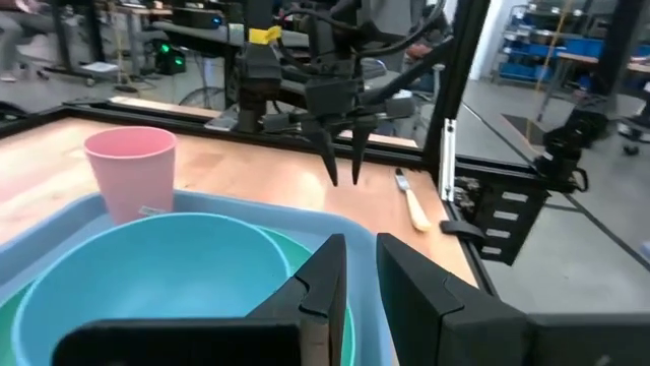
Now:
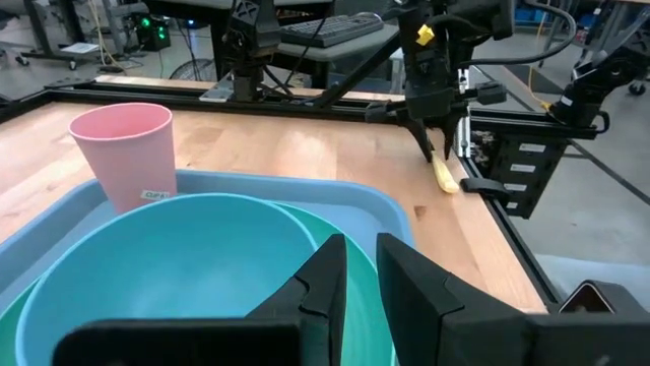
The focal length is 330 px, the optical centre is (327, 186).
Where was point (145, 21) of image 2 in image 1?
[165, 47]
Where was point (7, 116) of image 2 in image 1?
[25, 127]
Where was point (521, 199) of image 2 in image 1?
[504, 246]
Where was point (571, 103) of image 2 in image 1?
[552, 157]
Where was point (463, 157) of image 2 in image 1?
[446, 200]
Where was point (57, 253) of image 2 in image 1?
[53, 257]
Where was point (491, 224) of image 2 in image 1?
[463, 264]
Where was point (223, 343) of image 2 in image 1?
on the gripper
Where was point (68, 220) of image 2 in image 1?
[68, 227]
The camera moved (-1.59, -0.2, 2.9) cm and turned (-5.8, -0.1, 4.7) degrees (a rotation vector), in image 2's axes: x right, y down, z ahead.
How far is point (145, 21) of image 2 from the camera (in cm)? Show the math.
Match in image 1: (165, 47)
Lens distortion: small
With the camera's turn undone = (165, 47) rotated by (5.8, 0.1, -4.7) degrees = (145, 21)
Parallax in x = 145 - 145 = 0 px, too small to triangulate
Depth by eye ≈ 429.5 cm
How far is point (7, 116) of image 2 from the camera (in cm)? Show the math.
Match in image 1: (25, 127)
Lens distortion: small
With the camera's turn undone = (25, 127) rotated by (5.8, 0.1, -4.7) degrees = (15, 118)
Parallax in x = 15 - 7 = 8 px, too small to triangulate
Depth by eye ≈ 53.2 cm
